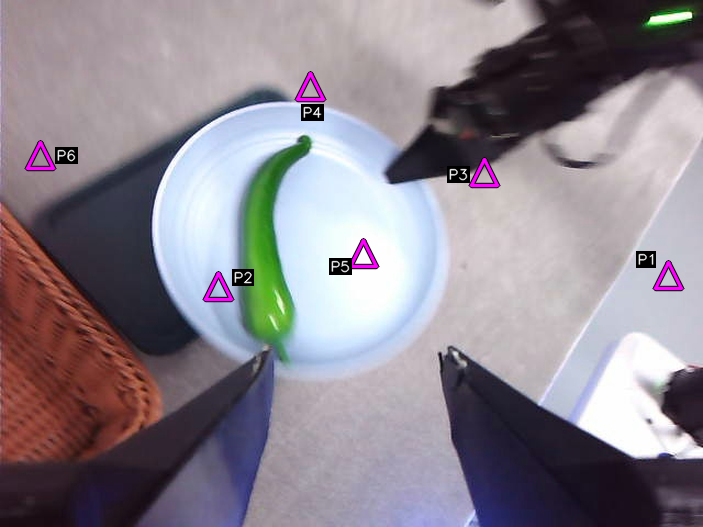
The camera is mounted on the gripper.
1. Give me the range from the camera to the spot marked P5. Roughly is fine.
Roughly 42 cm from the viewpoint.
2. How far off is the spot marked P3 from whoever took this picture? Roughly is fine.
Estimated at 56 cm.
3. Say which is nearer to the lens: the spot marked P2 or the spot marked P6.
The spot marked P2, it seems.
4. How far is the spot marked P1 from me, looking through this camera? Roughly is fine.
Roughly 55 cm from the viewpoint.
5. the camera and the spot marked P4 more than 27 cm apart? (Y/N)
Y.
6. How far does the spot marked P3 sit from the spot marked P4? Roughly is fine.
Roughly 22 cm in a straight line.
